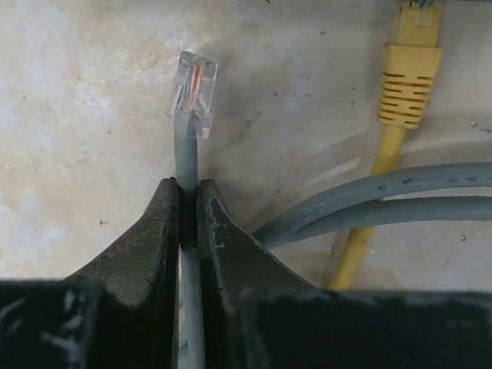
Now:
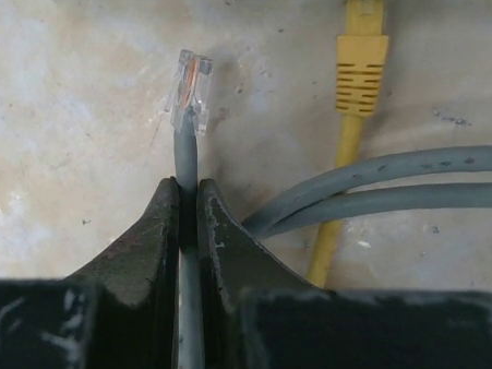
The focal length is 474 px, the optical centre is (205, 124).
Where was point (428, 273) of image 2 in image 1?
[452, 279]
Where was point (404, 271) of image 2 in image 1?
[429, 277]
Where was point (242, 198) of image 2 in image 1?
[269, 201]
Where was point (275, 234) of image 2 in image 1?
[301, 238]
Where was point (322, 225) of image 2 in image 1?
[352, 231]
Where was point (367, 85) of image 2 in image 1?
[415, 97]
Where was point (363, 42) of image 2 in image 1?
[416, 53]
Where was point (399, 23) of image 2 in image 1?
[446, 32]
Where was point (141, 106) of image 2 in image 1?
[168, 105]
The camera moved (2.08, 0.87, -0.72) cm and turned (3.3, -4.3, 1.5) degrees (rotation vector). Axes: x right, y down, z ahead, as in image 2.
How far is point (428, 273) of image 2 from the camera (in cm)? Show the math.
Match in image 1: (452, 279)
Lens distortion: small
With the camera's turn undone = (452, 279) rotated by (-3.3, 4.3, -1.5) degrees = (510, 310)
Disparity in x = 510 - 428 = 82 px
Pixels from centre = 510 - 205 = 305 px
Depth = (focal length · move right - pixels from centre · move ahead) / disparity = (474 · 2.08 - 305 · (-0.72)) / 82 = (985.92 - (-219.6)) / 82 = 1205.52 / 82 = 14.7 cm
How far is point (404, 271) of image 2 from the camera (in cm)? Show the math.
Match in image 1: (429, 277)
Lens distortion: small
With the camera's turn undone = (429, 277) rotated by (-3.3, 4.3, -1.5) degrees = (484, 308)
Disparity in x = 484 - 404 = 80 px
Pixels from centre = 484 - 205 = 279 px
Depth = (focal length · move right - pixels from centre · move ahead) / disparity = (474 · 2.08 - 279 · (-0.72)) / 80 = (985.92 - (-200.88)) / 80 = 1186.8 / 80 = 14.8 cm
